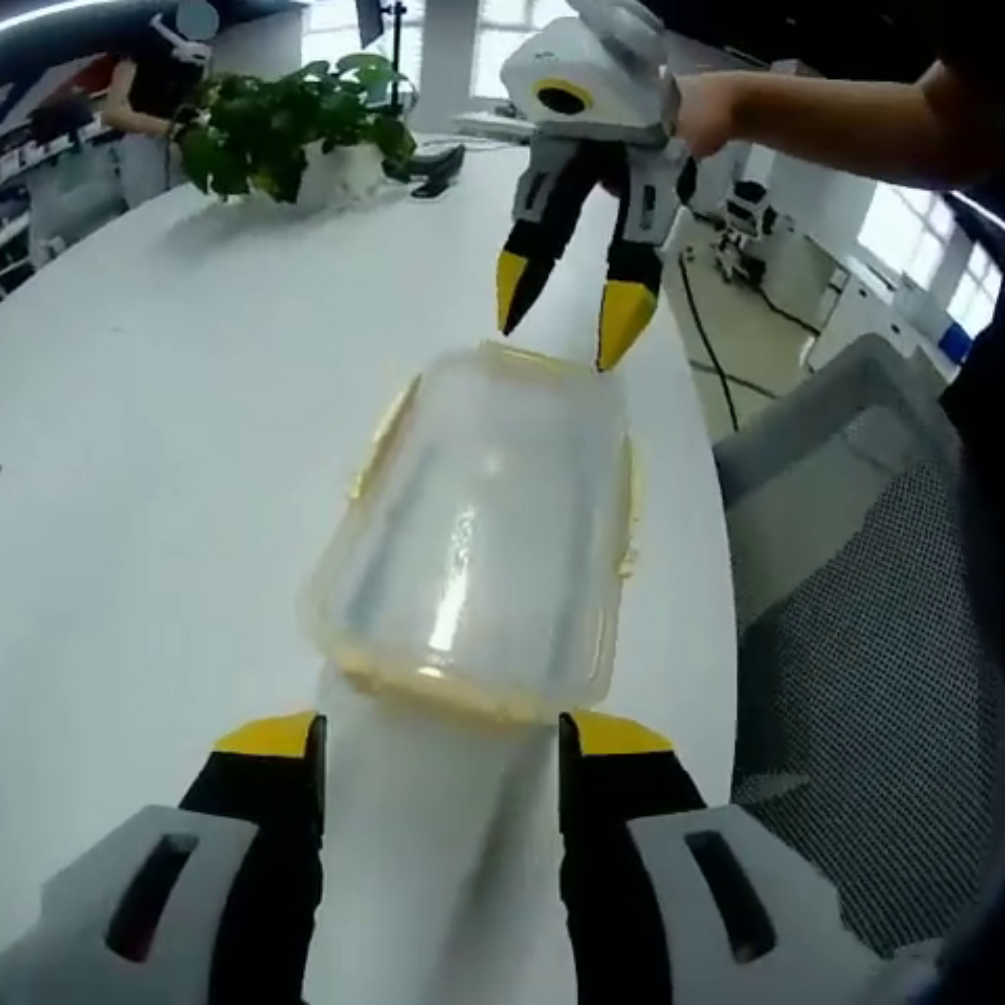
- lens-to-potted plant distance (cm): 47.4
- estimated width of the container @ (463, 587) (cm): 16.4
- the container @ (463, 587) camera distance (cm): 22.8
